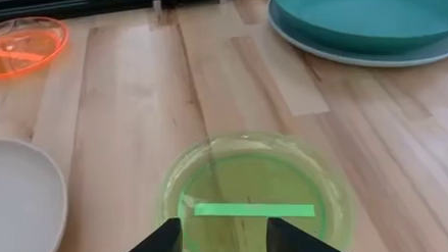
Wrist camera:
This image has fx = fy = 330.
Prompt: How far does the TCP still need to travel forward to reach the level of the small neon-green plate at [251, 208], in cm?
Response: 15.0

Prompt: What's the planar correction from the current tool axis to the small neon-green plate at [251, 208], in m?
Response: right 0.033, then down 0.067

